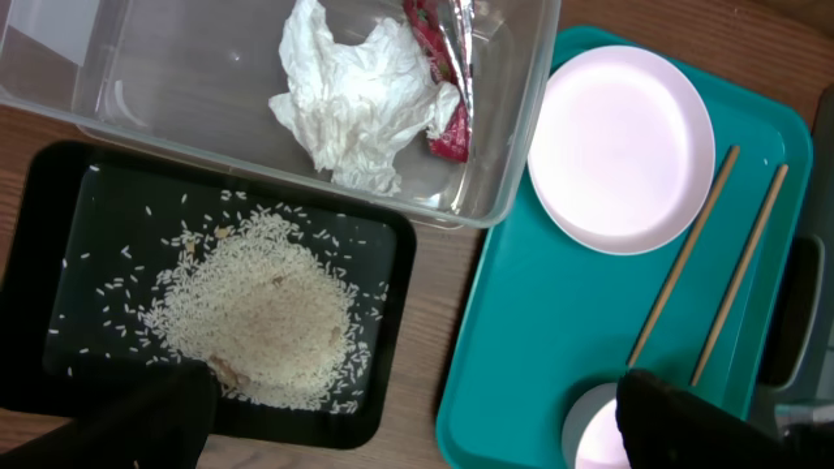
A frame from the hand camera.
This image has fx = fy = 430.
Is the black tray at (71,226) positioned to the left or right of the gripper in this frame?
left
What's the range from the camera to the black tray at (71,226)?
0.319 metres
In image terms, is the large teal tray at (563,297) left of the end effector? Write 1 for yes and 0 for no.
0
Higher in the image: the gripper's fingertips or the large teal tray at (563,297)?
the large teal tray at (563,297)
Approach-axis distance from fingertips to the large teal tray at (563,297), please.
0.256 metres
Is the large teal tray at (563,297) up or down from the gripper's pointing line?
down
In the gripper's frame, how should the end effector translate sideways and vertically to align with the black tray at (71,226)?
left: 0.264 metres; down: 0.061 metres
